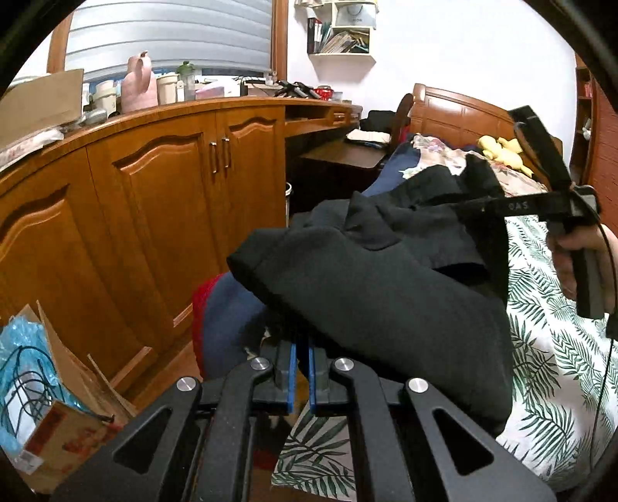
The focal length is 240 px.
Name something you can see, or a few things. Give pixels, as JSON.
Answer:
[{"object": "yellow plush toy", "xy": [498, 151]}, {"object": "large black garment", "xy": [386, 286]}]

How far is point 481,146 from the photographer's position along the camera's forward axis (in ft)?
3.918

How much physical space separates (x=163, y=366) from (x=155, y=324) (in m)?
0.176

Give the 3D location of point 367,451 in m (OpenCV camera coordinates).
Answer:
(0.016, 0.047, 0.043)

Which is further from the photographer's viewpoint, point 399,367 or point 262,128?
point 262,128

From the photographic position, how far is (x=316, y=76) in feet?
5.333

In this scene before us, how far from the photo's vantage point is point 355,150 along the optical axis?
124.0cm

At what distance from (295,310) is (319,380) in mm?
34

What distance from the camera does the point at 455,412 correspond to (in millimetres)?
51

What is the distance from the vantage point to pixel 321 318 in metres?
0.100

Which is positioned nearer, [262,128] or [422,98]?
[262,128]

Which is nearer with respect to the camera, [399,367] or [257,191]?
[399,367]

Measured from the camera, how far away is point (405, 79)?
1.368 m

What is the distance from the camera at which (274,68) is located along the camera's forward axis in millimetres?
1236

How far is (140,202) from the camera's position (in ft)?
1.544

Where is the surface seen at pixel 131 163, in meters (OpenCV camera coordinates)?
(-0.392, -0.222, 0.412)

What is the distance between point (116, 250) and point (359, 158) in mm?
1112

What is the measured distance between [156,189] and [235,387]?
0.598 metres
